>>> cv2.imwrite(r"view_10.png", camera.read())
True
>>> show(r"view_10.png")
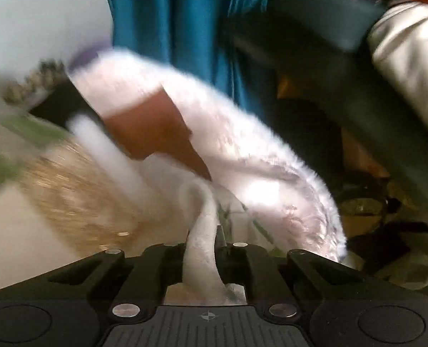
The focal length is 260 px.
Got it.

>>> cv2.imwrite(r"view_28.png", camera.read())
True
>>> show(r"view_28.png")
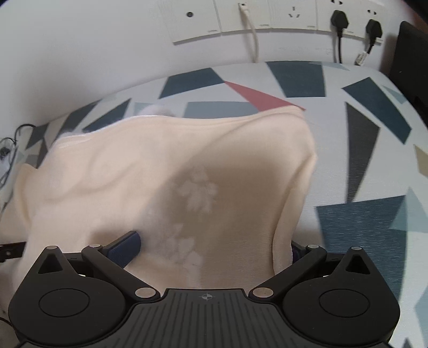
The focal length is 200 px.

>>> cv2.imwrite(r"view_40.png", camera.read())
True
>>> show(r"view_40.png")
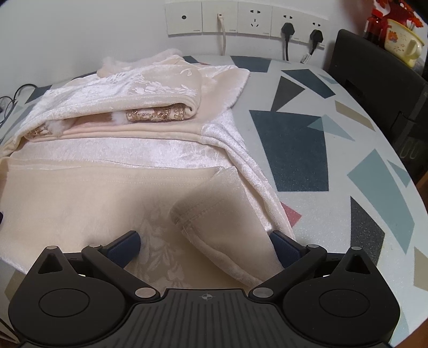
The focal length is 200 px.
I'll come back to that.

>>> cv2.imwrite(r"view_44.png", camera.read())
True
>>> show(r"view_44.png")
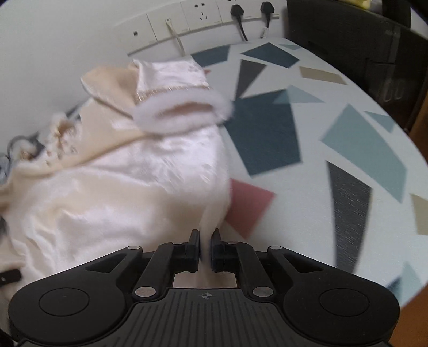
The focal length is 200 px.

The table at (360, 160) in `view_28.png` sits 6.4 inches from the camera.
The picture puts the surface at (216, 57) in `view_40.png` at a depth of 16.5 inches.
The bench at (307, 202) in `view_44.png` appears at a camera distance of 6.8 inches.
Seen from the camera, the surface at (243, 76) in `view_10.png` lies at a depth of 14.9 inches.
